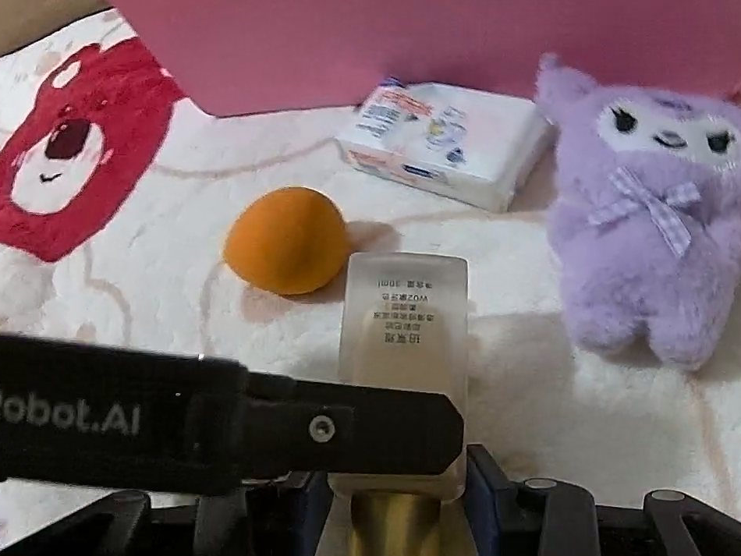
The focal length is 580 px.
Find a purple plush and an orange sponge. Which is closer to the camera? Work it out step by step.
Purple plush: pixel (659, 210), depth ≈ 14.6 cm
Orange sponge: pixel (285, 241), depth ≈ 19.5 cm
Comparison: 14.6 < 19.5
Closer: purple plush
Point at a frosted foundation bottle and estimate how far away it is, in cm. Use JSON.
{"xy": [405, 342], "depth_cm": 13.4}
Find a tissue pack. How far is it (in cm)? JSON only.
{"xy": [444, 143], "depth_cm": 20.8}
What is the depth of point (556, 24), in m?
0.186
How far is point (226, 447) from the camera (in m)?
0.075
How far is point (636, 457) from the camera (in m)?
0.149
